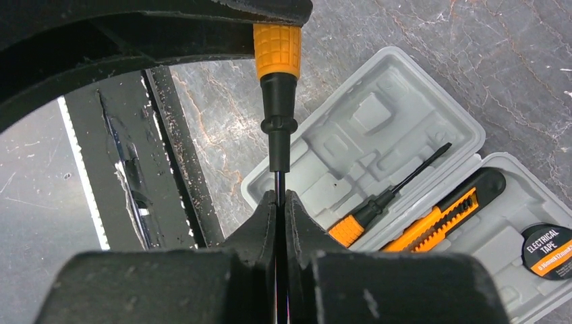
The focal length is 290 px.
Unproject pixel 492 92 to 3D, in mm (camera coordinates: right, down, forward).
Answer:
(187, -64, 261)

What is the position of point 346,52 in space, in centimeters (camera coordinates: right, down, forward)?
(6.2, -11.1, 29.1)

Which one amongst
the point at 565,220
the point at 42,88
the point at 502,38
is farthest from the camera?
the point at 502,38

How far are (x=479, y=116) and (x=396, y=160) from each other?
0.083 metres

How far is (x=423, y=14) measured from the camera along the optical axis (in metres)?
0.274

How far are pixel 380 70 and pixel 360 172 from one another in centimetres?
9.9

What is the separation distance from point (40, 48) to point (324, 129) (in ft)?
0.759

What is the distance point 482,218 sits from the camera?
10.09 inches

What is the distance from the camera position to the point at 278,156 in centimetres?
12.4

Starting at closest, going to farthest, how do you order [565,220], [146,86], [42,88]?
[42,88]
[565,220]
[146,86]

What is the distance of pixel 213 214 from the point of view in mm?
327

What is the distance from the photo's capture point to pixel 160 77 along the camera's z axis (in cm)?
34.5

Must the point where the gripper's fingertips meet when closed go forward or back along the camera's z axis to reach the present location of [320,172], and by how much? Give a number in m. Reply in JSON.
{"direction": "forward", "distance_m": 0.137}

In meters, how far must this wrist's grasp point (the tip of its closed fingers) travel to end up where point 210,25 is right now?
0.086

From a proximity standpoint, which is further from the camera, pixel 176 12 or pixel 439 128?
pixel 439 128

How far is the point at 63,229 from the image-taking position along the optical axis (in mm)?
372

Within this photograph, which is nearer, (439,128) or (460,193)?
(460,193)

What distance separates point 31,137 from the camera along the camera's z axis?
0.382 m

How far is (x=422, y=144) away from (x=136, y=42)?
0.246m

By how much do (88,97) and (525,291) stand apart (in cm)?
49.9

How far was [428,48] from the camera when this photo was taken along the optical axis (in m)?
0.273

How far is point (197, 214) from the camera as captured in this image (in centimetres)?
33.1

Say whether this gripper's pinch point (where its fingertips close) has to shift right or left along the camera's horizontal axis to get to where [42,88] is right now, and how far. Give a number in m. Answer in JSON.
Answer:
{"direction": "left", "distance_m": 0.074}

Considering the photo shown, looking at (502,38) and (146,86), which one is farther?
(146,86)

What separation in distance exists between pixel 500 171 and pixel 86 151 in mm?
447

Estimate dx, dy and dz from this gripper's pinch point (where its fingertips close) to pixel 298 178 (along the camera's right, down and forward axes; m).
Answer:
(0.015, -0.002, 0.142)

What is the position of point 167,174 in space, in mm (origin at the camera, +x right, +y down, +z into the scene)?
(-136, 13, 338)
